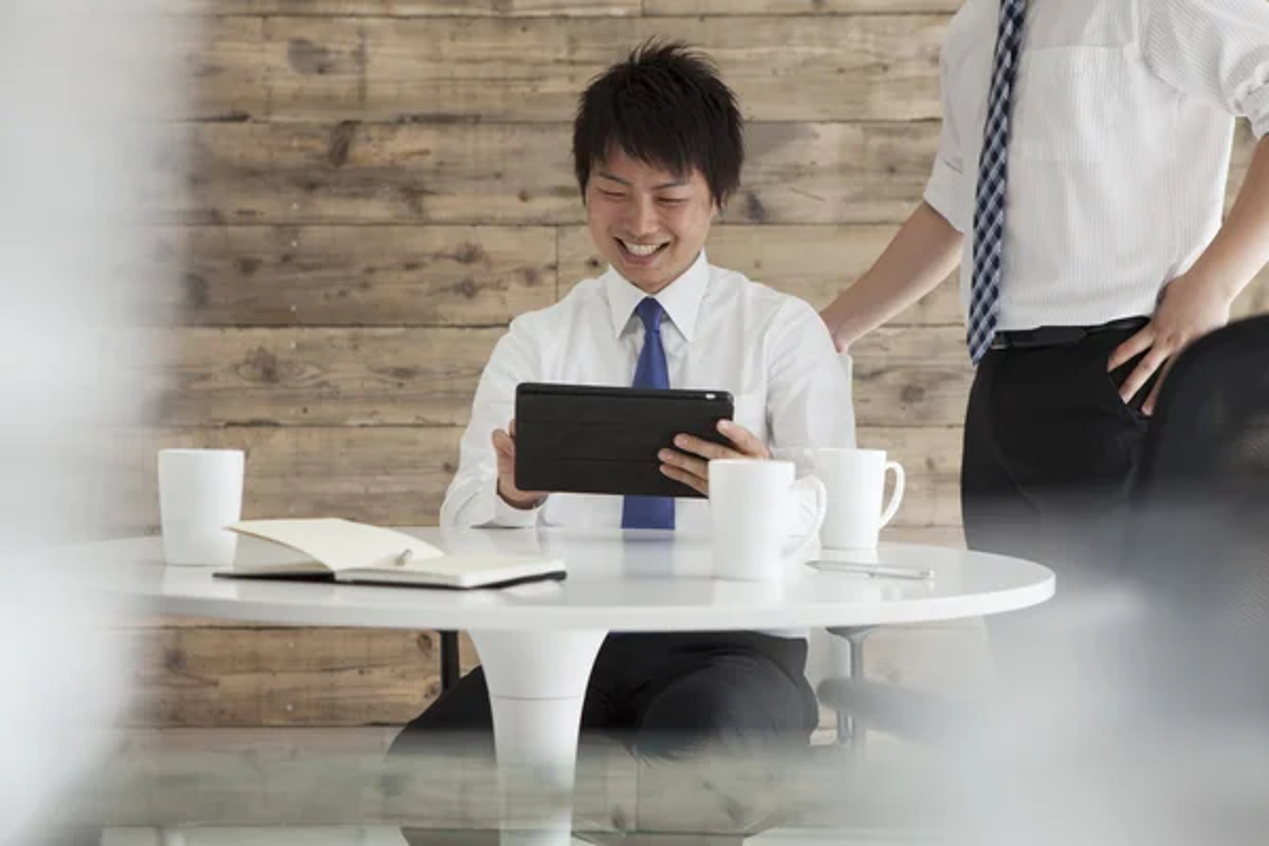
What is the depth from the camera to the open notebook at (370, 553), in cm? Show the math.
Edge pixels: (235, 560), (562, 578)
True span across the line of sight ≈ 30.5 cm
Apparent span = √((562 − 235)² + (578 − 560)²) = 327 px
Focal length ≈ 3270 px
Distance from the camera = focal length × true span ÷ apparent span = 3270 × 30.5 ÷ 327 = 305.0 cm
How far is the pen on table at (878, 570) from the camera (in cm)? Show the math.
Edge pixels: (808, 563), (933, 575)
True span across the line of sight ≈ 12.2 cm
Apparent span = √((933 − 808)² + (575 − 563)²) = 126 px
Distance from the camera = focal length × true span ÷ apparent span = 3270 × 12.2 ÷ 126 = 316.6 cm
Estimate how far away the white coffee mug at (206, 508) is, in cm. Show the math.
Edge pixels: (201, 448), (201, 566)
True span across the line of sight ≈ 11.5 cm
Apparent span = 566 − 448 = 118 px
Distance from the camera = focal length × true span ÷ apparent span = 3270 × 11.5 ÷ 118 = 318.7 cm
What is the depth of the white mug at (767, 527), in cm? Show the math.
Edge pixels: (767, 459), (767, 579)
True span across the line of sight ≈ 11.5 cm
Apparent span = 579 − 459 = 120 px
Distance from the camera = focal length × true span ÷ apparent span = 3270 × 11.5 ÷ 120 = 313.4 cm
